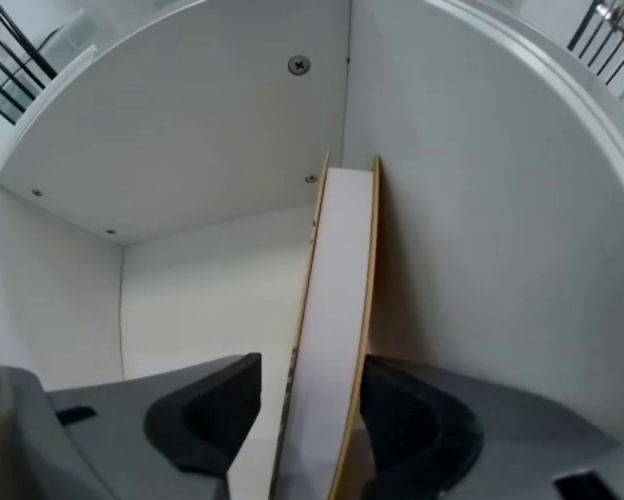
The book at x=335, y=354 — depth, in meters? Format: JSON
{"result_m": 0.081}

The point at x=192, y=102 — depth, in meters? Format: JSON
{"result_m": 0.118}

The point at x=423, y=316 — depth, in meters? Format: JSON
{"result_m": 0.087}

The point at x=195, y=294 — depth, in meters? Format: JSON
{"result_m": 0.258}

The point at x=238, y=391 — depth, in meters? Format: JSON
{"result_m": 0.066}

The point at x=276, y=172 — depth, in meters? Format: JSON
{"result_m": 0.216}

